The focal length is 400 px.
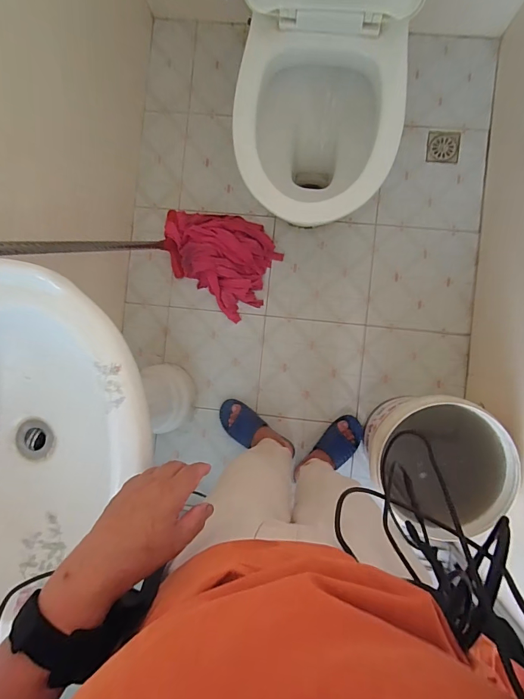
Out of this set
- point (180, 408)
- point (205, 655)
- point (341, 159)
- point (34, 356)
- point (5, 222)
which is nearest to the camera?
point (205, 655)

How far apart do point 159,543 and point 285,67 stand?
93.4 centimetres

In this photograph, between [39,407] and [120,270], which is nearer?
[39,407]

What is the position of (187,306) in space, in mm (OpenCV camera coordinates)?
(-229, -132, 1212)

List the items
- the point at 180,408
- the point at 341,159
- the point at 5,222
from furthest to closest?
1. the point at 180,408
2. the point at 341,159
3. the point at 5,222

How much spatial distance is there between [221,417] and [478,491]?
68.4 cm

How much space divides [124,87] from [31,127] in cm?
40.6

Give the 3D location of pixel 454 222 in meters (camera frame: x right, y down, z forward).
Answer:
(0.563, -0.373, 1.159)

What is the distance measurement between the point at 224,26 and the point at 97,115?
21.02 inches

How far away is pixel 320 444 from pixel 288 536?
0.79m

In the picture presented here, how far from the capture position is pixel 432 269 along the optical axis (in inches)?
45.86

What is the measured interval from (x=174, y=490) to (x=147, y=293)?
95.4 cm

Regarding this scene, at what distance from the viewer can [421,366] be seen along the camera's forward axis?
1.17m

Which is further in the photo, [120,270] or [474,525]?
[120,270]

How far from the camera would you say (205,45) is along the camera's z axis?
1.24 meters

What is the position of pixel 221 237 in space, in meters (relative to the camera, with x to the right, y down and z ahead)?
(-0.118, -0.325, 1.145)

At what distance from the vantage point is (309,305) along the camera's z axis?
47.02 inches

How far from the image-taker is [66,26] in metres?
0.90

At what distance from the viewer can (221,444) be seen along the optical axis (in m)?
1.19

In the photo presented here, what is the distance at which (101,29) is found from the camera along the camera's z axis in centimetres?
100.9

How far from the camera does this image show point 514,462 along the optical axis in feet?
2.72

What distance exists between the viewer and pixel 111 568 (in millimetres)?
303

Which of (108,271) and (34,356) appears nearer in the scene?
(34,356)
